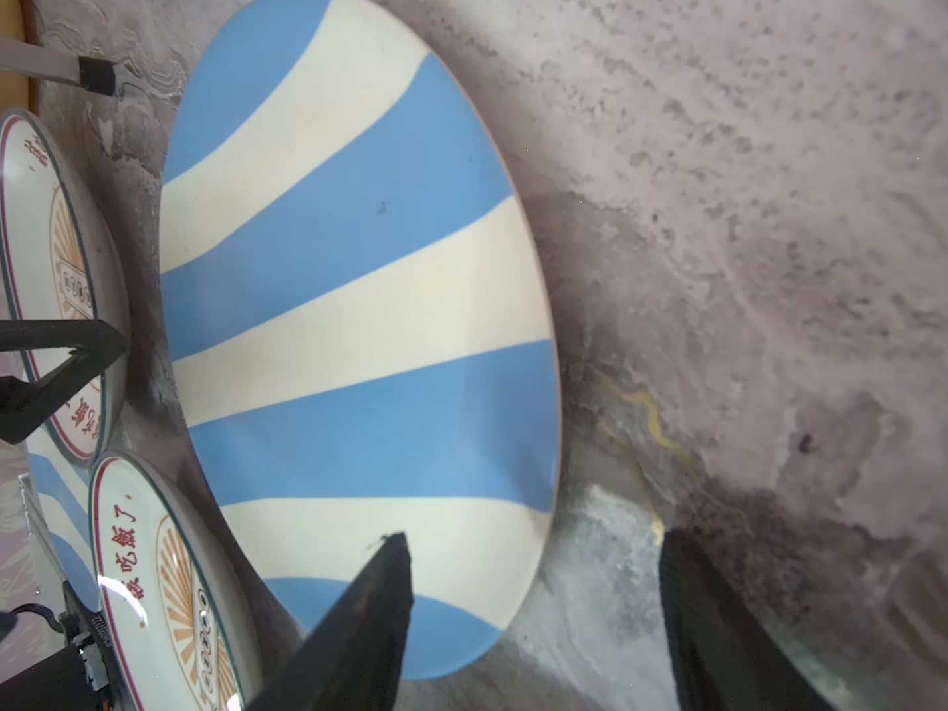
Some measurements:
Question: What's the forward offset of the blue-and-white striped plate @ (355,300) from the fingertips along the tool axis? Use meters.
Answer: about 0.062 m

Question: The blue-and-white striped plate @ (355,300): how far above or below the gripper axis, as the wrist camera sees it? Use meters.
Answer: up 0.026 m

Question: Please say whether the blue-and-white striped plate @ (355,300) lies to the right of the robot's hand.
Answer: no

